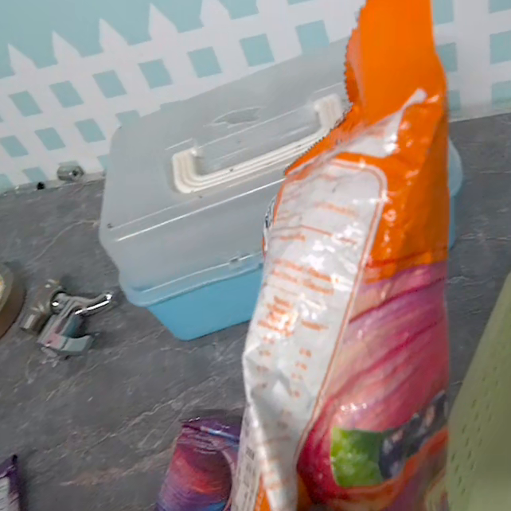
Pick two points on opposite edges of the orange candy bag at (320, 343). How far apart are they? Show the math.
True size: about 3.7 cm
Edge pixels: (245, 345), (447, 342)
Apparent size = sqrt((447 - 245)^2 + (345 - 342)^2) = 202 px
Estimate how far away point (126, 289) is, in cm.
41.1
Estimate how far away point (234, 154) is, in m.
0.393
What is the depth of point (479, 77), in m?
0.546
